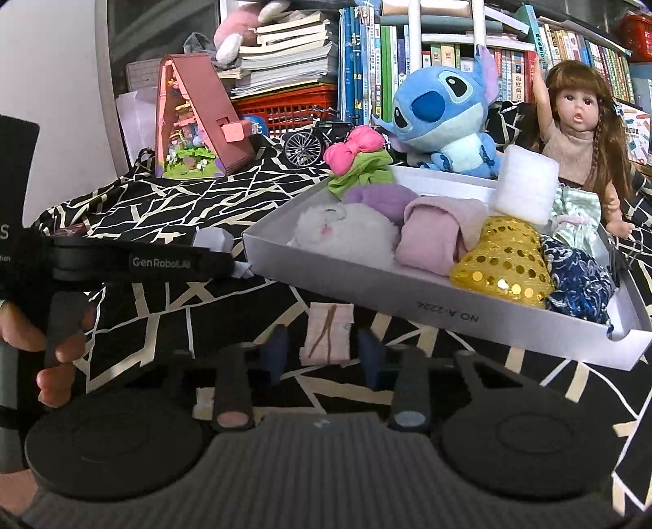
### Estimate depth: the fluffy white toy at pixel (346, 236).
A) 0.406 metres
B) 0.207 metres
B) 0.207 metres

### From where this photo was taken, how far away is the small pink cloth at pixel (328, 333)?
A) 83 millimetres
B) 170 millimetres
B) 170 millimetres

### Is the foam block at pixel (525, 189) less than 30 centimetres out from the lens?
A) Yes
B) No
A) Yes

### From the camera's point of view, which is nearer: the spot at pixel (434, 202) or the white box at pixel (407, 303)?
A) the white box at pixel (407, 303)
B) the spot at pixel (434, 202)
A) the white box at pixel (407, 303)

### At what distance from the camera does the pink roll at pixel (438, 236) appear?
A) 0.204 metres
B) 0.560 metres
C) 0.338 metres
A) 0.204 metres

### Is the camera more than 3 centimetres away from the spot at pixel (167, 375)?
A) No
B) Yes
B) Yes

